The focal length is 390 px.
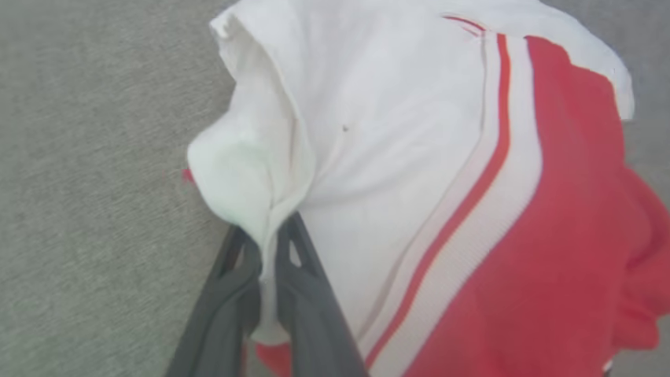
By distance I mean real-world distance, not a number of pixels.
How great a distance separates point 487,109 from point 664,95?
154mm

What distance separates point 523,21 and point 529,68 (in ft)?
0.12

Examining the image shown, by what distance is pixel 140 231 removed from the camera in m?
0.16

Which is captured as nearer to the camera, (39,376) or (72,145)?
(39,376)

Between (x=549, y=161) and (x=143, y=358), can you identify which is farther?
(x=549, y=161)

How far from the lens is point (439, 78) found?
0.578ft

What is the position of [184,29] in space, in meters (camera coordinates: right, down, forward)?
(-0.085, -0.090, 0.208)

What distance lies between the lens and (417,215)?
0.15 metres

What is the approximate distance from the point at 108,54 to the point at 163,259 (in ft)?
0.39

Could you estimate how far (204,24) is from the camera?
0.694 feet

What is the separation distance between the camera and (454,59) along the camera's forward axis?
183 millimetres

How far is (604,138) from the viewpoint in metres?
0.19

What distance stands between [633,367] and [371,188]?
152 mm

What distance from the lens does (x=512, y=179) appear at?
0.17 m

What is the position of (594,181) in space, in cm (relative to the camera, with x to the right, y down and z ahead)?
(10.7, -0.3, 17.3)

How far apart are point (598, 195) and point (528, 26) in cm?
9.3

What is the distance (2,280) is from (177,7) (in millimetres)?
169

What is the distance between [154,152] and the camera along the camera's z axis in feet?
0.57

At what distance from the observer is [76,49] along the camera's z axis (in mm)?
191

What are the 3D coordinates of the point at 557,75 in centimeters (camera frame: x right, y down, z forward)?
(10.4, -5.3, 19.4)

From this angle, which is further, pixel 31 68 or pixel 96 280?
pixel 31 68
